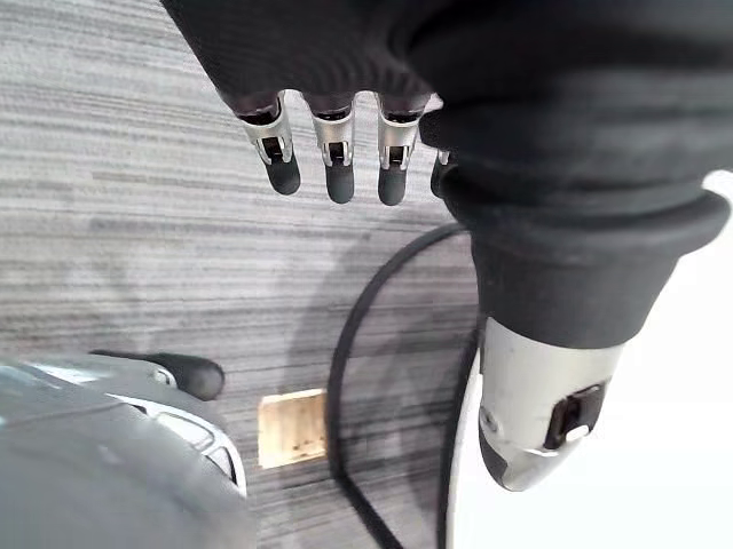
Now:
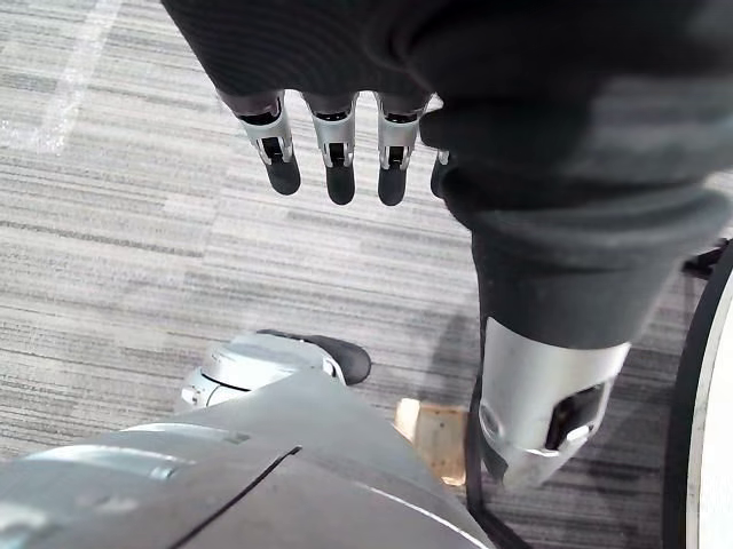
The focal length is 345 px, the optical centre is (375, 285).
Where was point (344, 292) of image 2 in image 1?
[175, 304]
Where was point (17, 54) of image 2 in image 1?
out of view
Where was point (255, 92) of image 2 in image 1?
on the gripper
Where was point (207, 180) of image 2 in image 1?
out of view
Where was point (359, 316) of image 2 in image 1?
[198, 327]
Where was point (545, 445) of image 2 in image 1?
on the gripper
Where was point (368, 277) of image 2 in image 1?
[201, 282]
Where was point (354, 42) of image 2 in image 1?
on the gripper
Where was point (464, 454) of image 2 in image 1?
[325, 430]
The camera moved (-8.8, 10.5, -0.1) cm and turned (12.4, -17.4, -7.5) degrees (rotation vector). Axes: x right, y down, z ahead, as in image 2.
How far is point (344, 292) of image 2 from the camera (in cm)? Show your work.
In image 1: (175, 304)
Lens distortion: small
Corrected for the turn = (175, 304) rotated by (-12.4, 17.4, 7.5) degrees = (289, 357)
Disparity in y = 357 - 292 = 65 px
Pixels from centre = 357 - 285 = 72 px
Depth = (focal length * move down - pixels from centre * move ahead) / disparity = (345 * 10.5 - 72 * (-0.1)) / 65 = (3622.5 - (-7.2)) / 65 = 3629.7 / 65 = 55.8 cm
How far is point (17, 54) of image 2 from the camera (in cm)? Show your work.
In image 1: out of view, so can't triangulate
Depth by eye: about 62.5 cm
